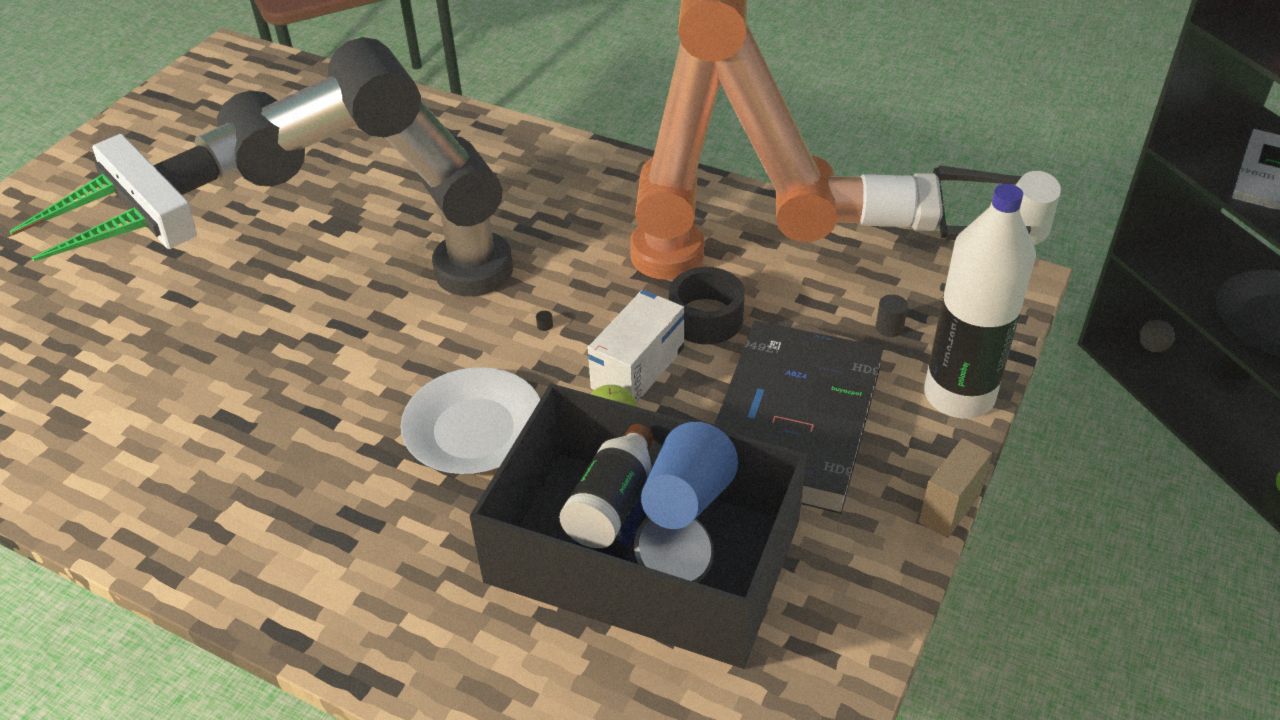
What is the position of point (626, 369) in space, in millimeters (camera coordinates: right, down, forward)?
(-16, 11, 1438)

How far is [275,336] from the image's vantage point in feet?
5.210

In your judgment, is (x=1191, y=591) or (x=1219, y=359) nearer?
(x=1191, y=591)

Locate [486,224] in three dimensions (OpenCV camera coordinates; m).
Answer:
(-0.205, -0.181, 1.592)

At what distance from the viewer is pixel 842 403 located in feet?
4.698

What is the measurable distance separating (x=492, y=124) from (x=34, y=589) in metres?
1.189

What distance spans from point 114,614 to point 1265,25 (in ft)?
7.235

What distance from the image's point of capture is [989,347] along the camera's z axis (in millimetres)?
1370

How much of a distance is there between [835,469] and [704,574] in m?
0.225

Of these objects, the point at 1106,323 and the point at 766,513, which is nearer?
the point at 766,513

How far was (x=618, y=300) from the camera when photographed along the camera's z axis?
1.621m

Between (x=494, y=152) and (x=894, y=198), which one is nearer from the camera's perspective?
(x=894, y=198)

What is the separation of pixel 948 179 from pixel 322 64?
110.3 cm

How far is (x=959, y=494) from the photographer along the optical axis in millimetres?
1282

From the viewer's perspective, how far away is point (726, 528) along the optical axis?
1.346m

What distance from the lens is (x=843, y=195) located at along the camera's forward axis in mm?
1540

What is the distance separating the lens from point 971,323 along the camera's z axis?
134.9cm
